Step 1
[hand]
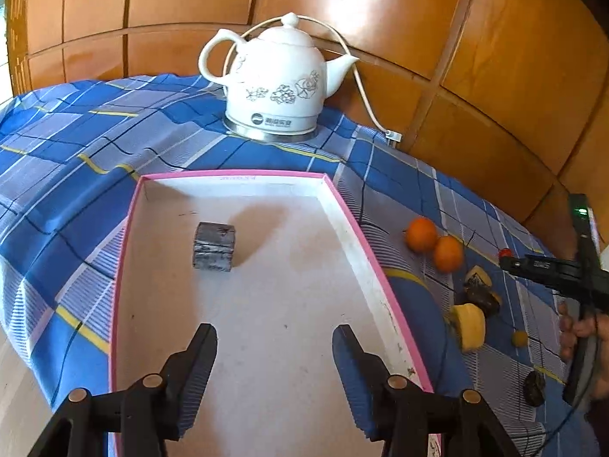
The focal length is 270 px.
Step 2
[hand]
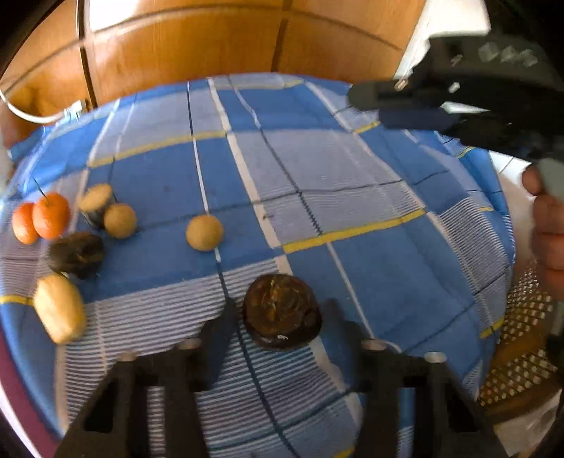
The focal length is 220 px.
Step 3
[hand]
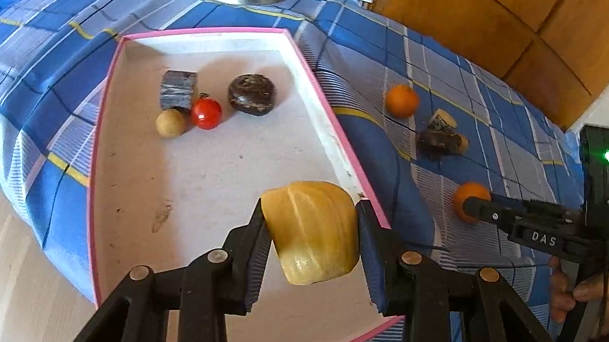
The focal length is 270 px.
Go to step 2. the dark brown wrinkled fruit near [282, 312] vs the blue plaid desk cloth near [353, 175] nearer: The dark brown wrinkled fruit
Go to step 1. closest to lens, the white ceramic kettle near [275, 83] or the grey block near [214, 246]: The grey block
